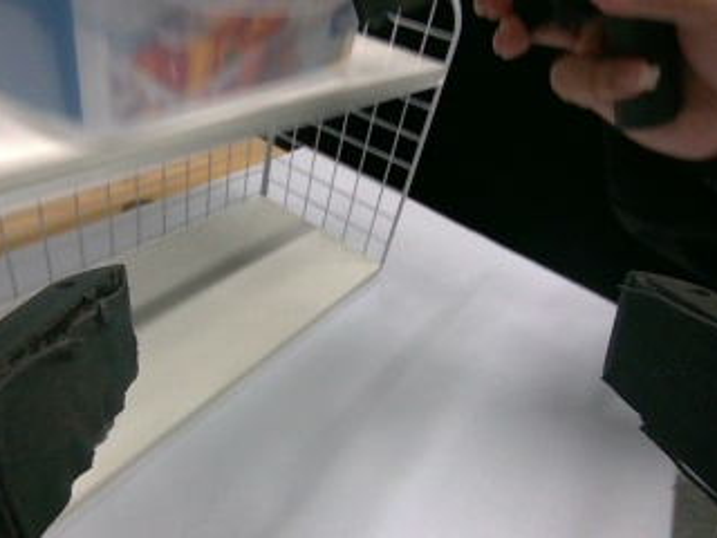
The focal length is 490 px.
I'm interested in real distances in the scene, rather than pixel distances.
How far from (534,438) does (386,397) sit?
112 mm

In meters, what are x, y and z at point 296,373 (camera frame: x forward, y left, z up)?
(0.356, 0.046, -0.077)

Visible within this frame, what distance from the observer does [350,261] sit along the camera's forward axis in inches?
18.04

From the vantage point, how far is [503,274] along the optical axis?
1.740 ft

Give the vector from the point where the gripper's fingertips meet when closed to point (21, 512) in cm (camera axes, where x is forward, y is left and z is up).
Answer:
(-5.7, 4.3, -2.2)

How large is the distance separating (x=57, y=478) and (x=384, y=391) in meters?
0.311

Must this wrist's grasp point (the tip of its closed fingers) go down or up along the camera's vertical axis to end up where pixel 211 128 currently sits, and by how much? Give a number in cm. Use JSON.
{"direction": "up", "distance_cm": 6.5}

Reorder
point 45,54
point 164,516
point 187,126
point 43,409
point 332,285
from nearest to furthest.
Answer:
point 43,409 → point 45,54 → point 187,126 → point 164,516 → point 332,285

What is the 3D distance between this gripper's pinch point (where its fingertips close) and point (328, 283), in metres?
0.312

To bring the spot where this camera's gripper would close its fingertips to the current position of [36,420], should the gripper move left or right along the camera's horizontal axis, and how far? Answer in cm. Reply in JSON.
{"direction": "left", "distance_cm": 4.2}

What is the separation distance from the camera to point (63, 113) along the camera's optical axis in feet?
0.477

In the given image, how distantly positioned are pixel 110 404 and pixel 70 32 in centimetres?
11.0

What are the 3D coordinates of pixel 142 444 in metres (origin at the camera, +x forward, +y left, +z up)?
(0.269, 0.124, -0.101)

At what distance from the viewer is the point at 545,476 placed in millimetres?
338

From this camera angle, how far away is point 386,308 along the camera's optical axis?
439 mm

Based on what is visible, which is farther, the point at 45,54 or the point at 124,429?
the point at 124,429

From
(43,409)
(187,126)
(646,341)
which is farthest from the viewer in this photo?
(187,126)

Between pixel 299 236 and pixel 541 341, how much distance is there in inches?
9.64

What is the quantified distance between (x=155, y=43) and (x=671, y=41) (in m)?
0.183

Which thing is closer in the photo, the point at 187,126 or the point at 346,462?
the point at 187,126

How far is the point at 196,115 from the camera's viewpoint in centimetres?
18.8

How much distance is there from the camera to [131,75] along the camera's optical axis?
0.496 feet

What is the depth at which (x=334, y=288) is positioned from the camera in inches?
16.64

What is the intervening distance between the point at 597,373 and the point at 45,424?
458mm

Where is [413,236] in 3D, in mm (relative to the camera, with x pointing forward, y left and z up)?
(550, -60, 36)

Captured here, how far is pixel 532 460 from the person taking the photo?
13.63 inches

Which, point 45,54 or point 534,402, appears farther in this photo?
point 534,402
